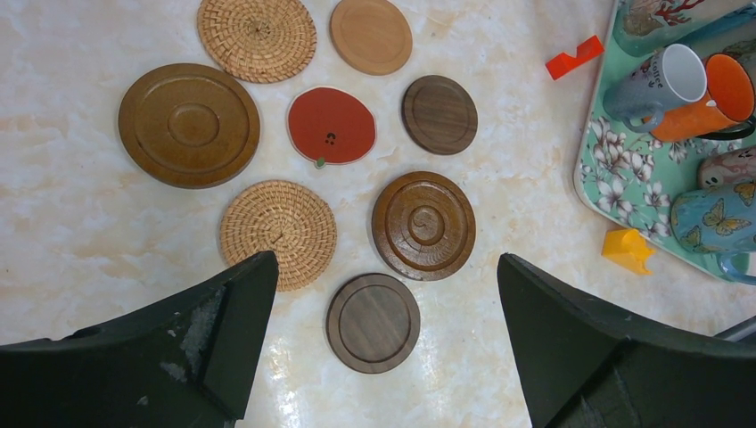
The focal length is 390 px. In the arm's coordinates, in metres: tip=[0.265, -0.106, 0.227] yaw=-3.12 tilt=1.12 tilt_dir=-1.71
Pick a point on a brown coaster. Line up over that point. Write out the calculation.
Brown coaster: pixel (187, 115)
Going straight down, the gripper lands at: (309, 285)
Offset right in the picture ≈ -0.111 m
Offset up in the picture ≈ 0.141 m
Picture right, in the arm's axes = (cos(yaw), sin(yaw)) = (cos(-3.12), sin(-3.12)) = (-1.000, -0.022)
Picture up, in the arm's axes = (-sin(yaw), cos(yaw)) = (0.022, -1.000)
Move = offset right * picture right + offset up * picture up = -0.111 * (-1.000, -0.022) + 0.141 * (0.022, -1.000) = (0.114, -0.139) m
Goal = tip + move = (0.265, -0.106) + (0.114, -0.139) = (0.379, -0.245) m
Length of the move = sqrt(0.114^2 + (-0.139)^2) = 0.180 m
Lined up before moving (within 0.02 m)? 0.180 >= 0.02, so no
